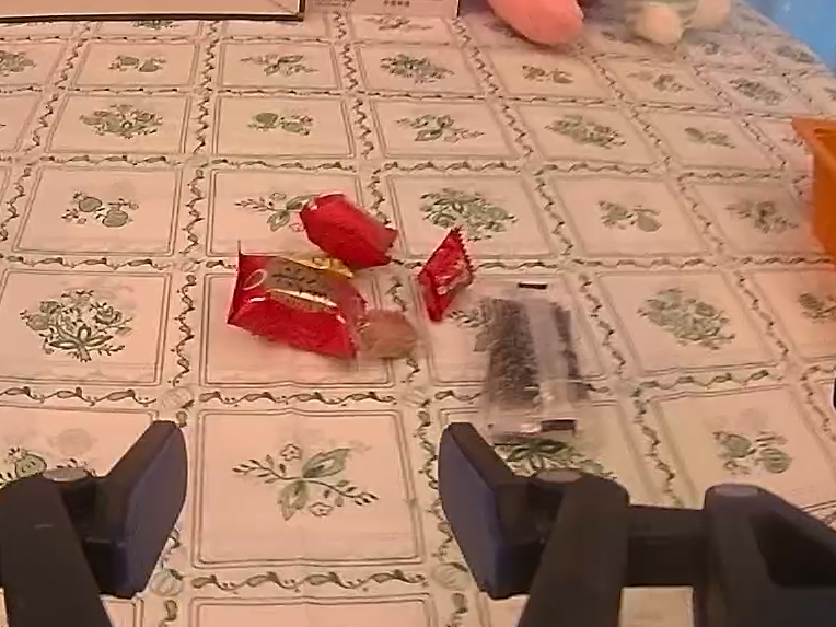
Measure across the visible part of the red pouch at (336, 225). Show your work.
Physical size ~ 4.9 cm
Edge pixels: (306, 203), (388, 263)
Apparent size = sqrt((388 - 306)**2 + (263 - 203)**2) = 102 px
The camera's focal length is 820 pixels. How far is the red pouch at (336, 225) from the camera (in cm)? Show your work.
Depth = focal length * physical size / apparent size = 820 * 4.9 / 102 = 39.4 cm
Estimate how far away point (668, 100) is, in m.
0.583
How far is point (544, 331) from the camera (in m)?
0.353
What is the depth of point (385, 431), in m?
0.333
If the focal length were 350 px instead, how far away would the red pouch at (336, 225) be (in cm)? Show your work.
Depth = focal length * physical size / apparent size = 350 * 4.9 / 102 = 16.8 cm
